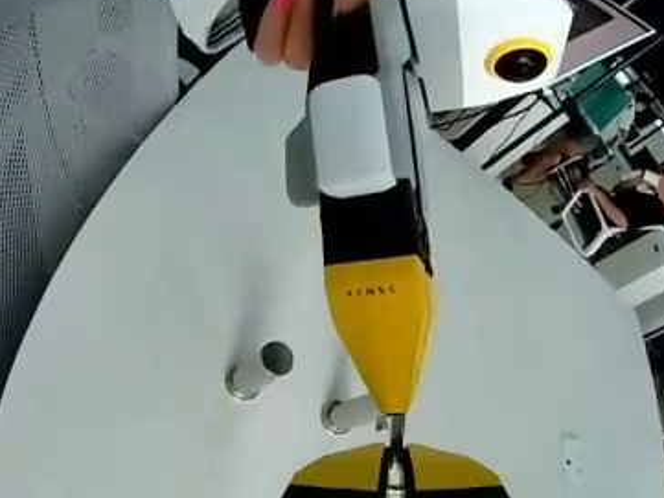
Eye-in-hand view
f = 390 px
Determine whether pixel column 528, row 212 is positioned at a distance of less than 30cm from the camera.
no
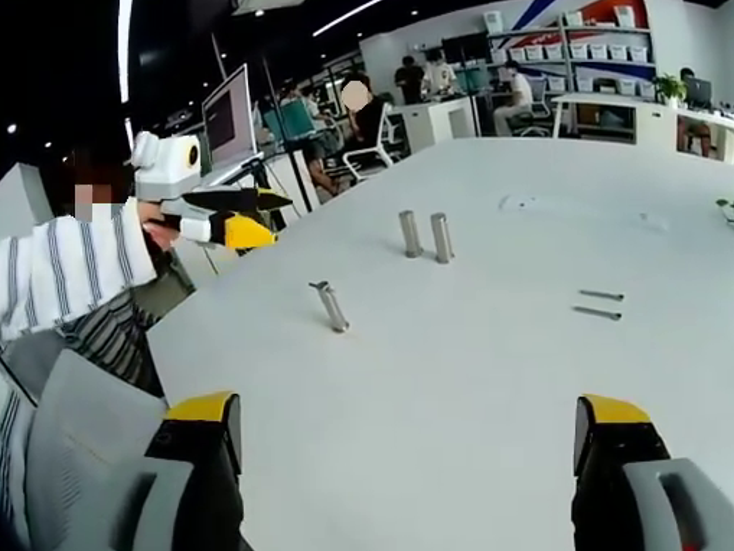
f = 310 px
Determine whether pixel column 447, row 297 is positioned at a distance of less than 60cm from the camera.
yes
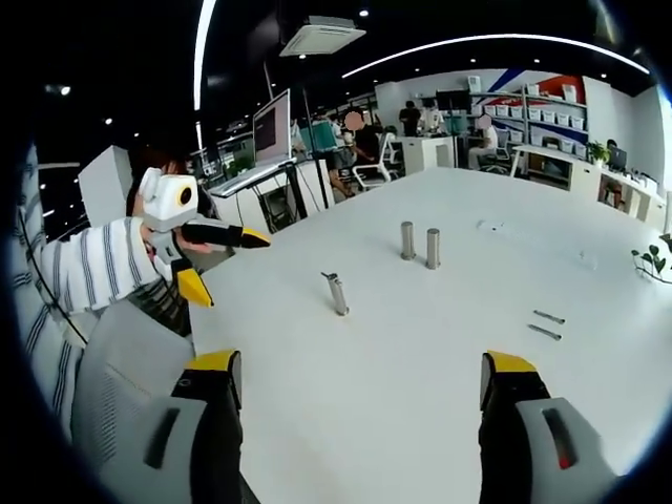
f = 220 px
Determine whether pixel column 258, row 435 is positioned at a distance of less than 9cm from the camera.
no
